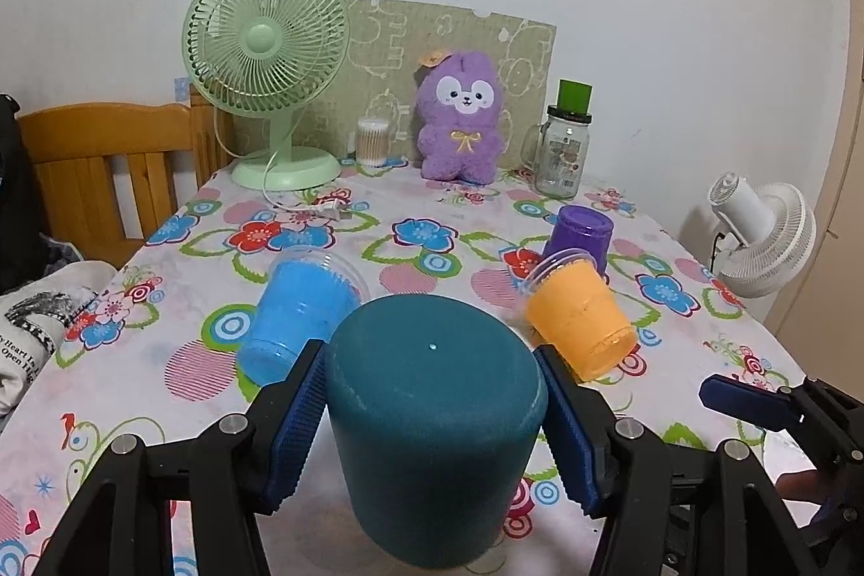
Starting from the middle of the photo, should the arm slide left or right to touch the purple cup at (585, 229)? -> right
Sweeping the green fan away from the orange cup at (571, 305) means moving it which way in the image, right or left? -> left
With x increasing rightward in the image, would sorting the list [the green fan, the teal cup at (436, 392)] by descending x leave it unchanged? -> no
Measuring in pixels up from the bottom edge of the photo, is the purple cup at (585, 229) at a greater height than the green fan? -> no
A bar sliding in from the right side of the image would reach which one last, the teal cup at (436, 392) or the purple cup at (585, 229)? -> the teal cup
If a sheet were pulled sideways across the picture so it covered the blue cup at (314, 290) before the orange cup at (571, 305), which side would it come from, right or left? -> left
